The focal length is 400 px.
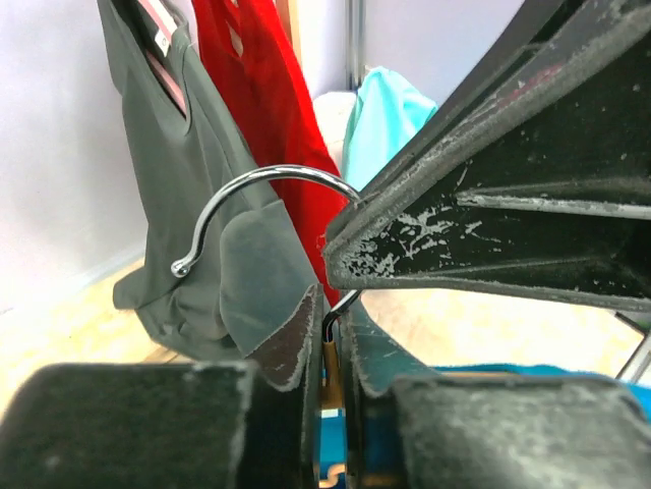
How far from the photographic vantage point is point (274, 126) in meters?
0.35

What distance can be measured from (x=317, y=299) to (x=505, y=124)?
7.8 cm

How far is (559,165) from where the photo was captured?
85 mm

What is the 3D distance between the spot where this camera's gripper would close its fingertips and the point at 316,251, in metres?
0.19

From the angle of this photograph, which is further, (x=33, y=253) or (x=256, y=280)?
(x=33, y=253)

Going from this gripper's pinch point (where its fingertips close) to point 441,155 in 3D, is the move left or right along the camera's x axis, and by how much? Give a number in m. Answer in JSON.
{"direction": "right", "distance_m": 0.022}

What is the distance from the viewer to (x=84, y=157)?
2.063 feet

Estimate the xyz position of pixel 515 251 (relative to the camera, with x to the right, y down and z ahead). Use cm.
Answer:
(4.5, 0.1, 9.7)

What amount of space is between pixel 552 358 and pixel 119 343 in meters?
0.69

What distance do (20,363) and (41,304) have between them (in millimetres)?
111

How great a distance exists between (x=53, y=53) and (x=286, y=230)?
1.640ft

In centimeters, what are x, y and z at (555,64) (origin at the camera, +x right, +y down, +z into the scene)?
(4.1, -3.3, 7.2)

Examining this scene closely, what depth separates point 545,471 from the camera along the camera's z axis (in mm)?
29

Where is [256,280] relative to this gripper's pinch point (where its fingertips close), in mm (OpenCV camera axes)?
(-56, 7, 149)

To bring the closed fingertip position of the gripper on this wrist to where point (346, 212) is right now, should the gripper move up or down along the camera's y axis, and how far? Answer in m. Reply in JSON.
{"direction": "up", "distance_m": 0.027}

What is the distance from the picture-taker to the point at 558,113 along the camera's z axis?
0.08 meters

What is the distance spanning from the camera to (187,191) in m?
0.56

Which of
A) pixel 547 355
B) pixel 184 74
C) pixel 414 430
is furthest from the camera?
pixel 547 355

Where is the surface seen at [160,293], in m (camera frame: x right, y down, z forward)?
(-0.299, 0.085, 0.693)

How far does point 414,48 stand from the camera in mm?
749

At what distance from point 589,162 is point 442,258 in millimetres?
38

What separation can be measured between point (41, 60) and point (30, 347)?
17.71 inches

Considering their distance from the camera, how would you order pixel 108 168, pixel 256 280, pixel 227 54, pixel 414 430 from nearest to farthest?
1. pixel 414 430
2. pixel 256 280
3. pixel 227 54
4. pixel 108 168

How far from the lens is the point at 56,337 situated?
661 millimetres

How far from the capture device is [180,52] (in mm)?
259

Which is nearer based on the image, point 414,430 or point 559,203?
point 414,430

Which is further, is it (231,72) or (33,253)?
(33,253)
